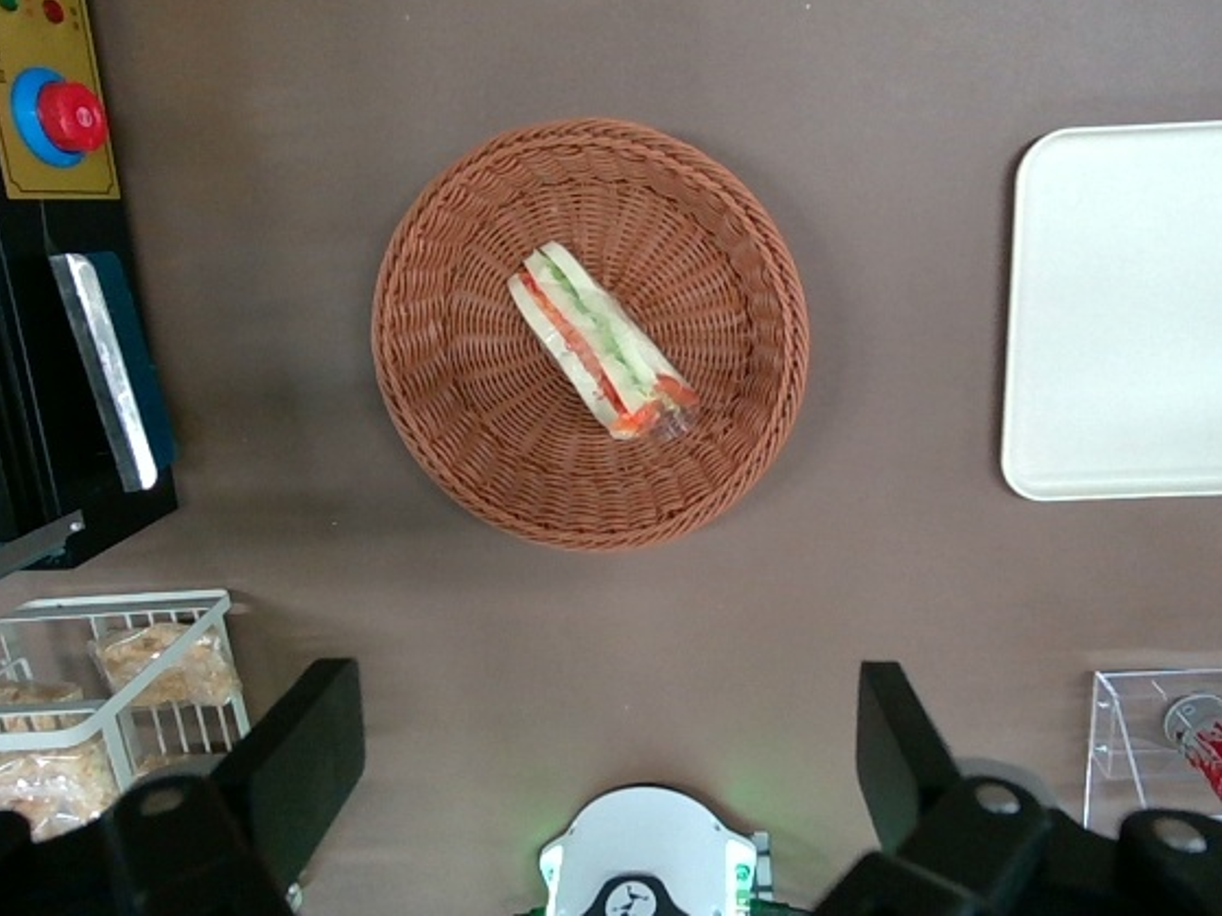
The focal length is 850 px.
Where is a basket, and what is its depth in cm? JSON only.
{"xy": [665, 228], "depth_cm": 58.2}
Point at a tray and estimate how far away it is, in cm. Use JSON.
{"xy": [1190, 302], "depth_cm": 59.6}
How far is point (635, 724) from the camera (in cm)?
71.2
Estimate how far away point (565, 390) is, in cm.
62.0
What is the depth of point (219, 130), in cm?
59.3
